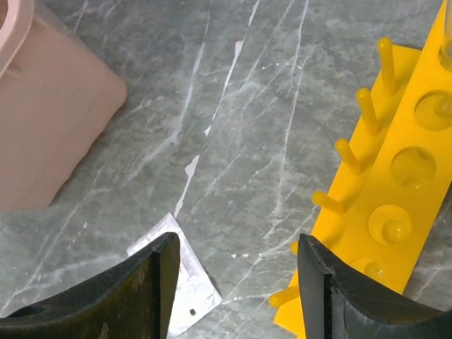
How far is the yellow tube rack near x=418, y=162 from where the picture was taken? Give it in millimeters. Leave out the unit.
=> 201
